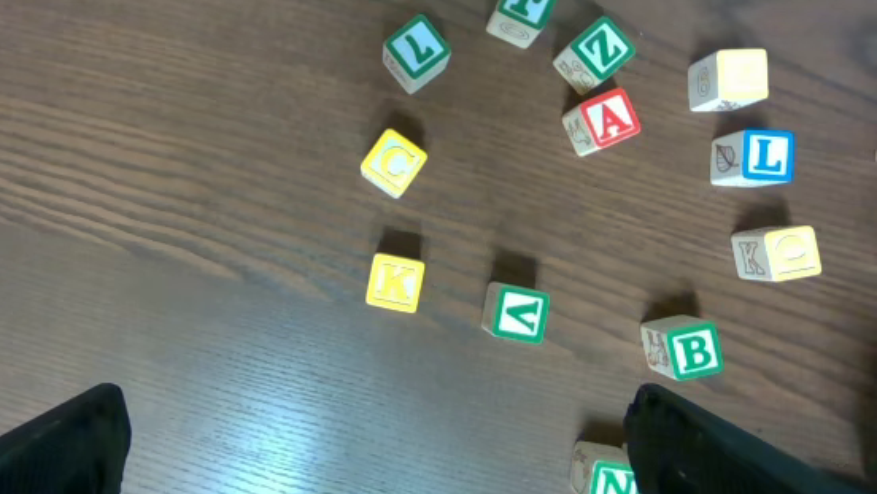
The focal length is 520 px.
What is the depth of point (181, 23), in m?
0.34
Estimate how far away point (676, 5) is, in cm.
33.8
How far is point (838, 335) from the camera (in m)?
0.33
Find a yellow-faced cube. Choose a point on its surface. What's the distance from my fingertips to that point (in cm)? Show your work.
Where the fingertips would meet: at (367, 415), depth ≈ 9.5 cm
Yellow-faced cube: at (394, 161), depth ≈ 30.4 cm
Ahead = object depth - fingertip depth = 30.4 - 9.5 = 20.9 cm
Right of the fingertips ≈ 1.4 cm
Down from the fingertips ≈ -7.6 cm
Distance = sqrt(ahead^2 + right^2 + down^2) = sqrt(20.9^2 + 1.4^2 + (-7.6)^2) = 22.3 cm
